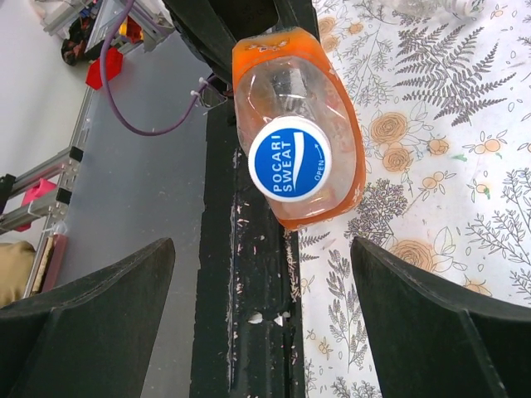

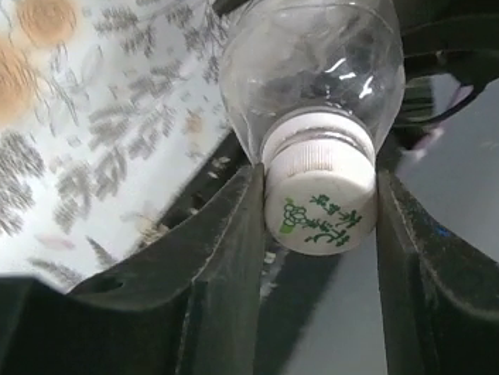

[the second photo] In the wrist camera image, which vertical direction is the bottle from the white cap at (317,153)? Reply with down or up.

Up

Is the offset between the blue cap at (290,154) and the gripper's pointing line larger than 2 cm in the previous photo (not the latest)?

Yes

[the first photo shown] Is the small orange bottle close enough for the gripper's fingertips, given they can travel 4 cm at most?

No

